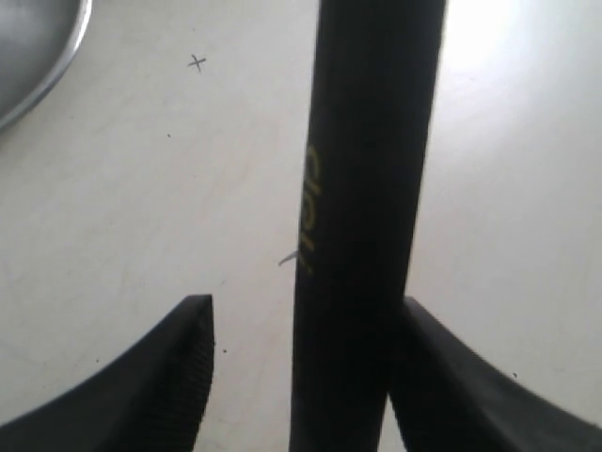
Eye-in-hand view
Measured point to point, the surface at 479,400 and the surface at 83,402 are 60 mm apart.
Of the surface at 187,171 and the surface at 479,400, the more remote from the camera is the surface at 187,171.
By my estimate, the surface at 223,231 is 208 mm from the camera.
The distance separating the surface at 187,171 and the surface at 223,231 is roughly 32 mm.
The image puts the surface at 83,402 at a depth of 70 mm.
Of the two, the surface at 462,27 and the surface at 414,260, the one nearest the camera is the surface at 414,260.
From where the picture was taken, the surface at 97,351 is about 174 mm away.
Taking depth into account, the surface at 414,260 and the surface at 97,351 are 154 mm apart.
